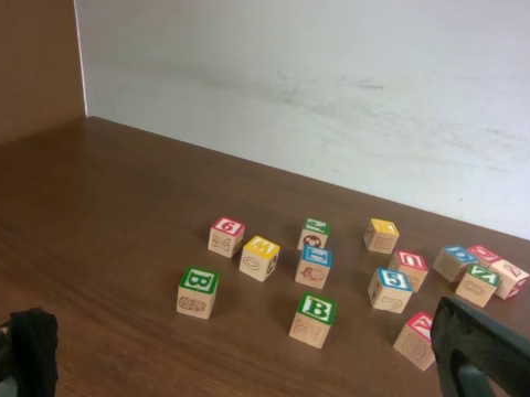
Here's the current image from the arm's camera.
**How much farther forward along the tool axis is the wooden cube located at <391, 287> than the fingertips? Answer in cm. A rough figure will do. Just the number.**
21

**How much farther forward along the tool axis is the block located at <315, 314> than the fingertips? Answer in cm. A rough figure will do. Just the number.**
16

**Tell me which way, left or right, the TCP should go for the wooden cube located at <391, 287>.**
right

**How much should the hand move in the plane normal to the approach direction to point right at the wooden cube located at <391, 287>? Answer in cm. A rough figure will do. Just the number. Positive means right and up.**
(15, -16)

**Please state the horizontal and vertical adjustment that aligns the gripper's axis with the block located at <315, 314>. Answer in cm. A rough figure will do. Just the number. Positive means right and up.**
(7, -15)

